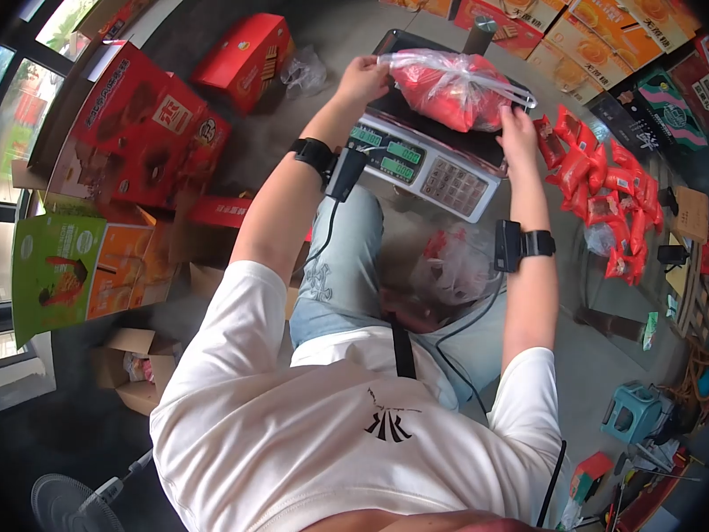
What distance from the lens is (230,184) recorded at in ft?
3.755

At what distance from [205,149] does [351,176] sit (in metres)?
0.871

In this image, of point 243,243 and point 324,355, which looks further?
point 324,355

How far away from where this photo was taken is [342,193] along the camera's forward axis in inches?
13.15

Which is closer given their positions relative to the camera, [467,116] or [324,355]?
[467,116]

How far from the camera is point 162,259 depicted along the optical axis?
0.902 m

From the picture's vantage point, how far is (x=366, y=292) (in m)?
0.563

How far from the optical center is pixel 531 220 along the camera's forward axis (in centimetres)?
31.8

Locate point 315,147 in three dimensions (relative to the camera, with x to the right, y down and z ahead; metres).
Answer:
(-0.051, -0.151, 0.322)

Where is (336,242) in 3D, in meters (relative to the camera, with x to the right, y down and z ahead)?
(-0.034, -0.045, 0.528)

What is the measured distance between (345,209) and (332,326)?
231 millimetres

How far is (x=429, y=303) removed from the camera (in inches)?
37.65

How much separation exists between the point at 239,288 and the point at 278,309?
0.164 feet

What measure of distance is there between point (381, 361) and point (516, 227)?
30.2 cm

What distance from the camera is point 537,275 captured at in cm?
30.5

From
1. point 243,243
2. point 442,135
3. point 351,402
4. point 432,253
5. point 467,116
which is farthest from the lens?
point 432,253

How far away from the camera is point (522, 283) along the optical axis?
0.321 metres

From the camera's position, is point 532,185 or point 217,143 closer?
point 532,185

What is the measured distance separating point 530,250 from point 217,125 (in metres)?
1.153

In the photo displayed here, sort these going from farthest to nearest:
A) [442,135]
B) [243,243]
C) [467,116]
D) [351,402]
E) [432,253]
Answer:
[432,253]
[442,135]
[467,116]
[243,243]
[351,402]

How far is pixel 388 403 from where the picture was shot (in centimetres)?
31.3

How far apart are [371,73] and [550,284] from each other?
0.391 metres

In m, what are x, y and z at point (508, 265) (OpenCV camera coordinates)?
(0.204, 0.000, 0.321)
